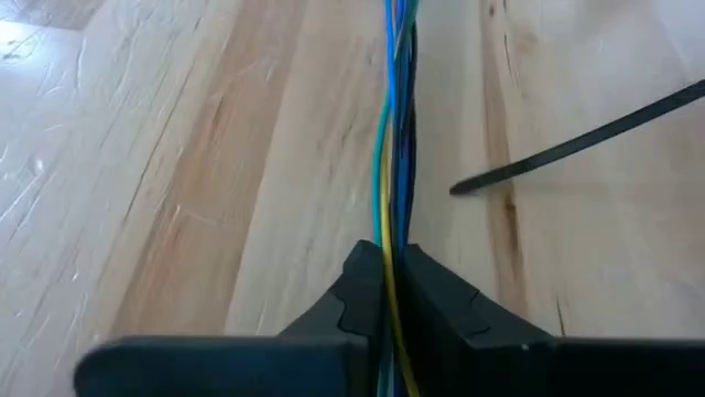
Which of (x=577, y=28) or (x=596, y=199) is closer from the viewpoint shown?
(x=596, y=199)

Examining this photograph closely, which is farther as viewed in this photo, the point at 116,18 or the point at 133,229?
the point at 116,18

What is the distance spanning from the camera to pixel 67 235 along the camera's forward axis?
117 millimetres

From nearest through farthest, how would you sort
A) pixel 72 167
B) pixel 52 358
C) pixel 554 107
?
pixel 52 358, pixel 72 167, pixel 554 107

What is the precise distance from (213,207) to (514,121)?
0.122m

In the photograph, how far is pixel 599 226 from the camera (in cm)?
12.9

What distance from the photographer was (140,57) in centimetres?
14.8

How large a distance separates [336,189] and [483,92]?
0.251 ft

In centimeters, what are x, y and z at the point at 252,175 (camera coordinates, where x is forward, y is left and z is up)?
(13.1, 3.7, 0.9)

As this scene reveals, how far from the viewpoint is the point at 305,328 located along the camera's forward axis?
0.061 metres

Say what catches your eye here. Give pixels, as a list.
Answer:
- cables (392, 143)
- black zip tie (583, 139)

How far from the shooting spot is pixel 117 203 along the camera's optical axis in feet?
0.404

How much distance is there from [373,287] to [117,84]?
0.136 metres

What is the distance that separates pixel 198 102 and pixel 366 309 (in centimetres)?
11.5

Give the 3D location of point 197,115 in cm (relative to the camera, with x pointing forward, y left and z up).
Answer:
(13.9, 6.2, 3.4)

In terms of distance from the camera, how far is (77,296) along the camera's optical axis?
110mm

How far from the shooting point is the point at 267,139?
0.137m

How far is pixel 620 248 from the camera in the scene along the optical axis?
125mm
